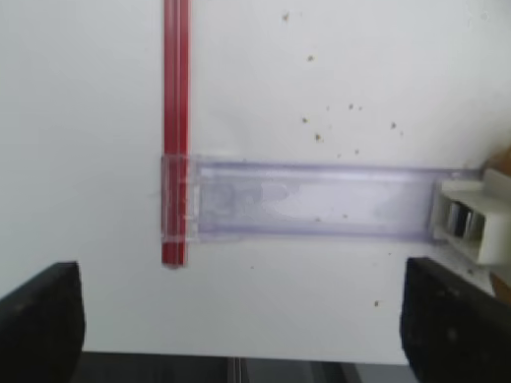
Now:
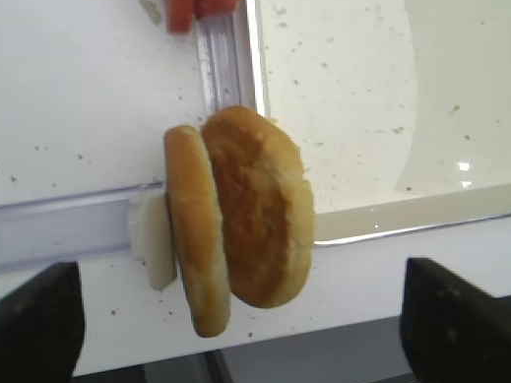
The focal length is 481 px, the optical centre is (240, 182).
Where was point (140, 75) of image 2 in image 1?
[488, 43]
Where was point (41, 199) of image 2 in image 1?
[341, 165]
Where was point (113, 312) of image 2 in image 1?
[376, 303]
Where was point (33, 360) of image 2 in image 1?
on the gripper
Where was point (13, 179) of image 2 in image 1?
[317, 137]
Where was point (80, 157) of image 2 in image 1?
[393, 125]
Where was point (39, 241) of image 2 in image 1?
[326, 210]
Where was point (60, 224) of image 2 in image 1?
[352, 196]
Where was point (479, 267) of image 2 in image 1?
out of view
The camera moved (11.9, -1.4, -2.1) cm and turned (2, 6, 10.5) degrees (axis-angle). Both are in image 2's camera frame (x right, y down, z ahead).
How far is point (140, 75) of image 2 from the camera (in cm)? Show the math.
Match in image 1: (488, 43)
Lens distortion: small
Corrected for the turn = (488, 43) rotated by (-2, -6, -10.5) degrees = (400, 31)
Parallax in x = 400 - 140 = 260 px
Pixels from centre = 400 - 240 = 160 px
Depth = (focal length · move right - pixels from centre · move ahead) / parallax = (481 · 11.9 - 160 · (-2.1)) / 260 = (5723.9 - (-336)) / 260 = 6059.9 / 260 = 23.3 cm
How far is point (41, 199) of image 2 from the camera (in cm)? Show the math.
Match in image 1: (341, 165)
Lens distortion: small
Corrected for the turn = (341, 165) rotated by (-2, -6, -10.5) degrees = (286, 169)
Parallax in x = 286 - 41 = 245 px
Pixels from centre = 286 - 240 = 46 px
Depth = (focal length · move right - pixels from centre · move ahead) / parallax = (481 · 11.9 - 46 · (-2.1)) / 245 = (5723.9 - (-96.6)) / 245 = 5820.5 / 245 = 23.8 cm
